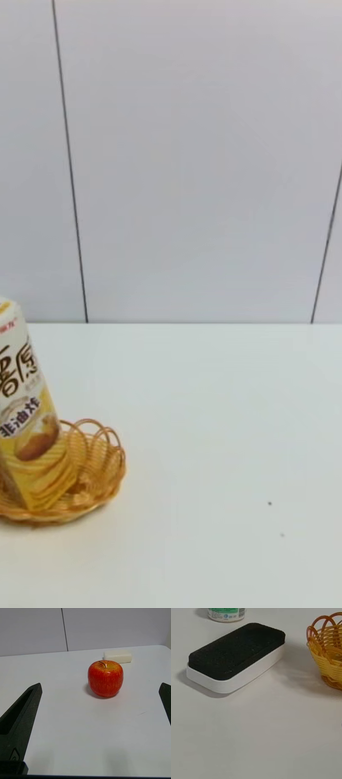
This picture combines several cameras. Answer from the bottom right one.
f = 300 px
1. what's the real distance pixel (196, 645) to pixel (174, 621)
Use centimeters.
Roughly 8.9 centimeters in a straight line.
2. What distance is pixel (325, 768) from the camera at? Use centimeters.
Approximately 25.1 centimeters.
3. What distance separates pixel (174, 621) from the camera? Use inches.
Its depth is about 18.4 inches.
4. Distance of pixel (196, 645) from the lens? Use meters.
Estimated at 0.410 meters.
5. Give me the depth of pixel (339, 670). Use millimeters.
Depth: 322 millimeters.
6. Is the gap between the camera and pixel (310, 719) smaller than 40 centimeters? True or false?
true
